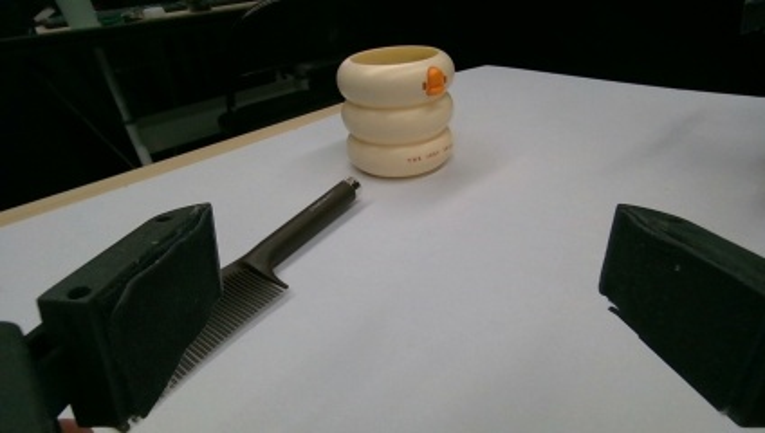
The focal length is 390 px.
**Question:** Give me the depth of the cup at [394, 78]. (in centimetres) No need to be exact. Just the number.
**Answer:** 31

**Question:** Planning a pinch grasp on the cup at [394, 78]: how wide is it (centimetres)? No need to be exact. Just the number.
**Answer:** 10

